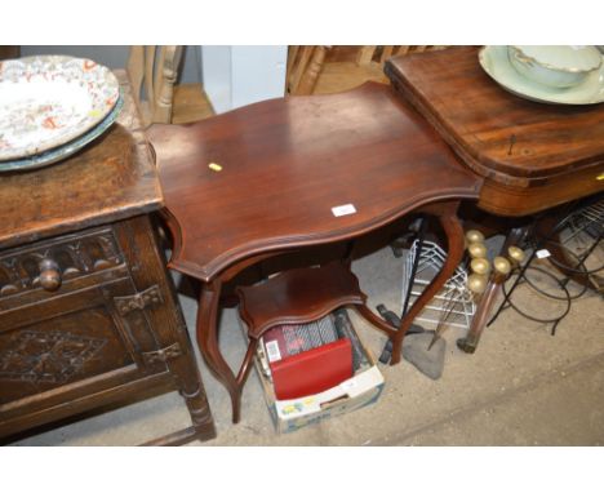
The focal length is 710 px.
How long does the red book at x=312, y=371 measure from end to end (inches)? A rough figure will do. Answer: In real life, the red book at x=312, y=371 is about 8 in long.
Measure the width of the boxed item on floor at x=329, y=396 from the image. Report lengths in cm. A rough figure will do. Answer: The true width of the boxed item on floor at x=329, y=396 is 30 cm.
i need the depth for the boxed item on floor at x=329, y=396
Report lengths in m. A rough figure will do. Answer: The boxed item on floor at x=329, y=396 has a depth from the camera of 1.79 m.
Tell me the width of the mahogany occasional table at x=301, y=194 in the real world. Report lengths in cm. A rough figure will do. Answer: The mahogany occasional table at x=301, y=194 is roughly 63 cm across.
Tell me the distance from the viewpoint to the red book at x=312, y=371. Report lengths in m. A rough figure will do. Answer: The red book at x=312, y=371 is at a depth of 1.78 m.
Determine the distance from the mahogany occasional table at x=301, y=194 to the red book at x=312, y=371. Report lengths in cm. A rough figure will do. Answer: The 3D distance between the mahogany occasional table at x=301, y=194 and the red book at x=312, y=371 comes to 51 cm.
